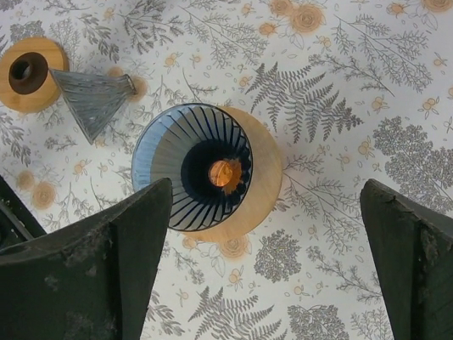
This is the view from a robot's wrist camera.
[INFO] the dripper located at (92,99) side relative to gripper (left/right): left
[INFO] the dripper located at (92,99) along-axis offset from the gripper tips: 9.2 inches
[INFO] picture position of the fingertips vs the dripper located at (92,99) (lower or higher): lower
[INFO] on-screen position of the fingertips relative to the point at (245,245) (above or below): above
